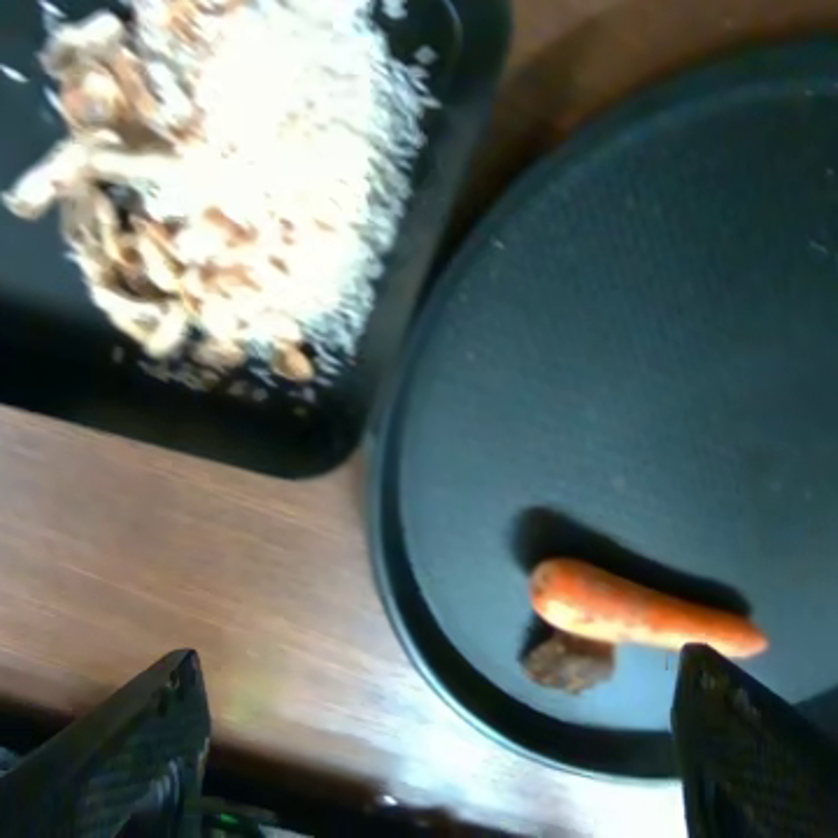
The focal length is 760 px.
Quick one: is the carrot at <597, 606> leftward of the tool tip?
no

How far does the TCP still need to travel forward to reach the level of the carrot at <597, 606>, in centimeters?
20.8

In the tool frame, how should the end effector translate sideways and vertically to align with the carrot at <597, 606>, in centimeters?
right 7.0, then down 16.2

